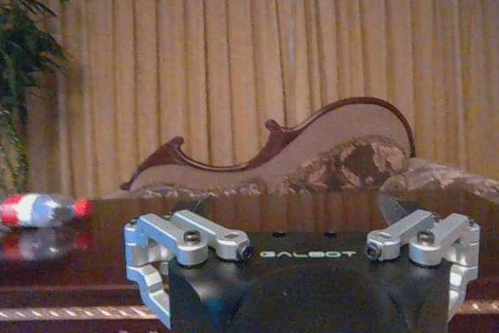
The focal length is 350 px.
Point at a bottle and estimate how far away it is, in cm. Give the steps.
Position in the image: (29, 210)
Edges: (45, 194), (45, 226)
Size in pixels = 226 - 194 = 32 px
True size ≈ 6.0 cm
Distance from the camera = focal length × true size / size in pixels = 350 × 6.0 / 32 = 65.6 cm
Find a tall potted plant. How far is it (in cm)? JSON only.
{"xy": [29, 52], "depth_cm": 200.6}
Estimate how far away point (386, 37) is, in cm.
249.6
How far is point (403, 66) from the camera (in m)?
2.492
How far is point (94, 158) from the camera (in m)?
2.558
